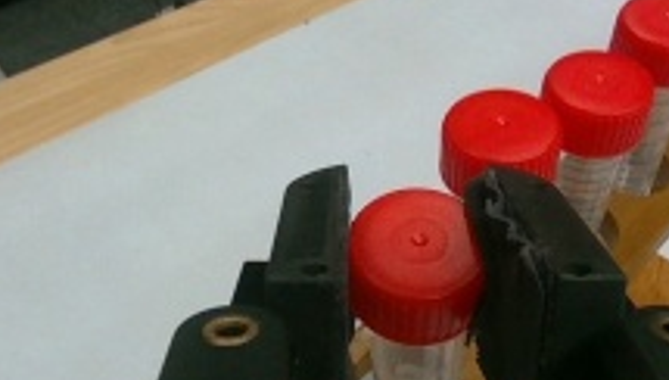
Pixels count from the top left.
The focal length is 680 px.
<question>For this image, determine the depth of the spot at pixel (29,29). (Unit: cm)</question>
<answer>About 157.6 cm.</answer>
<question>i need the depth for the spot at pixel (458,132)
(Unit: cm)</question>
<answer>About 11.2 cm.</answer>
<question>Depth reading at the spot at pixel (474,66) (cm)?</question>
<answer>About 35.8 cm.</answer>
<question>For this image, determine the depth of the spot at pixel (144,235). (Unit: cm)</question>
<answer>About 28.0 cm.</answer>
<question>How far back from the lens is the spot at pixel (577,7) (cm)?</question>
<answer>About 39.7 cm.</answer>
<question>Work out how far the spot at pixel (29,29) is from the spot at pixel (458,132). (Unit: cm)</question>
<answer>About 167.2 cm.</answer>
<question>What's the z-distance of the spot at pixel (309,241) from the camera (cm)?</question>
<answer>About 8.1 cm.</answer>
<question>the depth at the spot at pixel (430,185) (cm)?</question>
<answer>About 29.6 cm.</answer>
